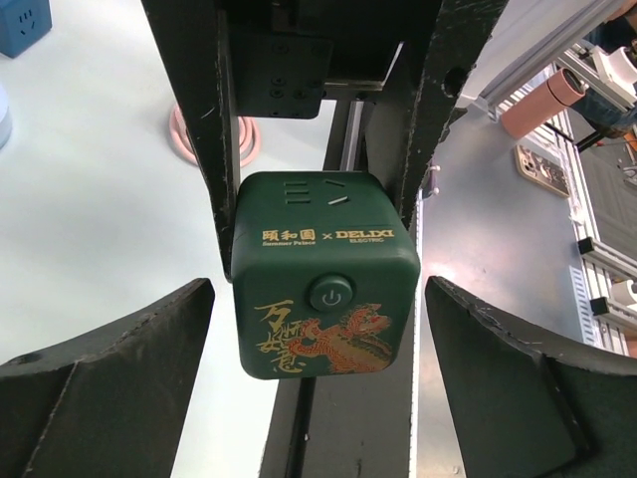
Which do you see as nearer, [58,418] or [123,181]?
[58,418]

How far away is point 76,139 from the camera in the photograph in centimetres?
36.5

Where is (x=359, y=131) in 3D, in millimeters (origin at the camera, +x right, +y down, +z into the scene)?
(58, -150, 565)

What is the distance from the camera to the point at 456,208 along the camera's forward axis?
599 millimetres

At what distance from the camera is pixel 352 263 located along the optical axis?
112mm

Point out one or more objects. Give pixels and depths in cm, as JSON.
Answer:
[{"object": "blue socket cube", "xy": [22, 22], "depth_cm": 35.6}]

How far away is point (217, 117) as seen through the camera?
11.9 centimetres

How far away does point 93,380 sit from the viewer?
7.3cm

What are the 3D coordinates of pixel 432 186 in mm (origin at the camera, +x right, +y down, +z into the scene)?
(168, -72, 576)

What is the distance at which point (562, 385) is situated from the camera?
6.5cm

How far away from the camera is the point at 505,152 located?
744 millimetres

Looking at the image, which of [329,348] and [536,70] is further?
[536,70]

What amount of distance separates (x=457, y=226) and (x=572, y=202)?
385 mm

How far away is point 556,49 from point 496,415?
78.6cm

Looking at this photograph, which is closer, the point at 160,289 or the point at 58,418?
the point at 58,418

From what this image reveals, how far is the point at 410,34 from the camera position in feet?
0.417

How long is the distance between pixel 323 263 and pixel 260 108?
89mm

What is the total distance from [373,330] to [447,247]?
0.457 m
